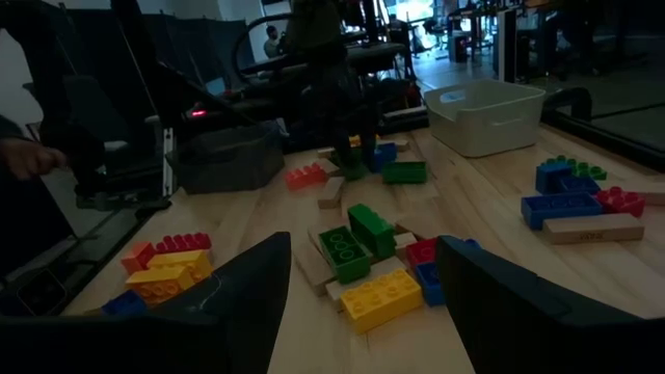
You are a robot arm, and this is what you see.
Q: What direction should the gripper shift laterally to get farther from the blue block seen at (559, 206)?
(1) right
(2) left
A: (2) left
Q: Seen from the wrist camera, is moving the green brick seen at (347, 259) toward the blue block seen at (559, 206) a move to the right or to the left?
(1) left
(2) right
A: (2) right
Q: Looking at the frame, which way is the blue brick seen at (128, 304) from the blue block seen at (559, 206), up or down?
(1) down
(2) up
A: (1) down
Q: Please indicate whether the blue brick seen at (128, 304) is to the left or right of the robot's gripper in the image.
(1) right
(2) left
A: (2) left
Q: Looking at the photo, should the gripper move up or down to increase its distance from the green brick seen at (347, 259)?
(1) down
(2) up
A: (2) up
